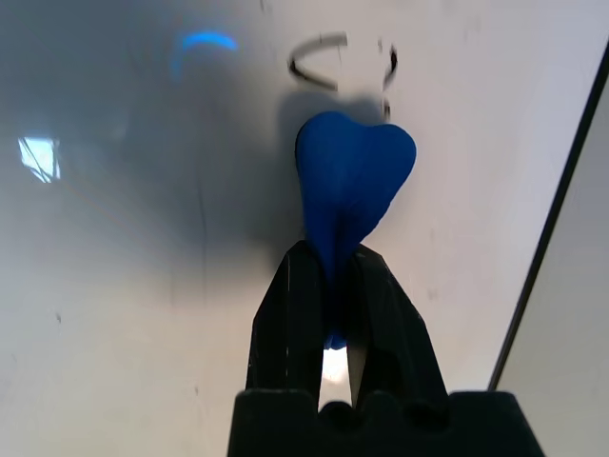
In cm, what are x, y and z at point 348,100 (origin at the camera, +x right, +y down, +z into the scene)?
(1.5, -3.8, 11.2)

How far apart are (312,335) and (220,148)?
59 millimetres

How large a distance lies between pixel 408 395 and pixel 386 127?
73 mm

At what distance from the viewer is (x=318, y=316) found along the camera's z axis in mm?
83

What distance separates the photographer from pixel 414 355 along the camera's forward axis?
0.07 m

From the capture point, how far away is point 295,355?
2.88 inches

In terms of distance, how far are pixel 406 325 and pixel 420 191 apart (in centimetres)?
6.3

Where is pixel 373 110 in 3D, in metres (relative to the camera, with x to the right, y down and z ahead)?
(0.023, -0.036, 0.115)

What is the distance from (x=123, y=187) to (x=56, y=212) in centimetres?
1.9

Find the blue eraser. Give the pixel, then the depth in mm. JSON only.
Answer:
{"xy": [345, 182], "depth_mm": 106}

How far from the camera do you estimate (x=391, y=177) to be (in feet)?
0.35

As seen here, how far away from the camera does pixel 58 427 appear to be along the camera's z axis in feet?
0.40

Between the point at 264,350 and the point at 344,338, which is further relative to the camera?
the point at 344,338

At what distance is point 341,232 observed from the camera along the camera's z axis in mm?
108

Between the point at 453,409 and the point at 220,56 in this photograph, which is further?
the point at 220,56

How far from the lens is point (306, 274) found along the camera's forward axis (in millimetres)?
94

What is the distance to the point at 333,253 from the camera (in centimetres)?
10.7
